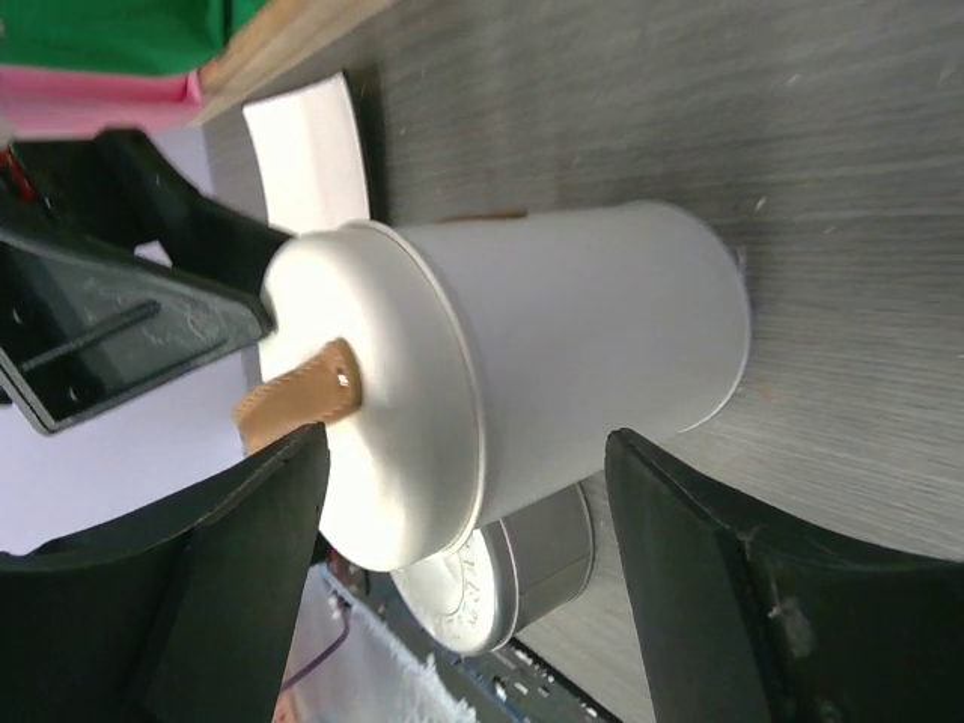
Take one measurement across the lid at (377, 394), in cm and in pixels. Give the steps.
Physical size ~ 9.7 cm
Opposite edges: (316, 234), (437, 552)
Size in the image = sqrt((437 - 316)**2 + (552 - 234)**2) = 340 px
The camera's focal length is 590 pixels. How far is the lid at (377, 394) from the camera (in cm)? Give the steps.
Depth = focal length * physical size / size in the image = 590 * 9.7 / 340 = 16.8 cm
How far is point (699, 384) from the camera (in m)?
0.213
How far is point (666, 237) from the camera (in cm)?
21.7
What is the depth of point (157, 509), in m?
0.091
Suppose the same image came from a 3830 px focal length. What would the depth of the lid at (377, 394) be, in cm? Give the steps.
Depth = focal length * physical size / size in the image = 3830 * 9.7 / 340 = 109.3 cm
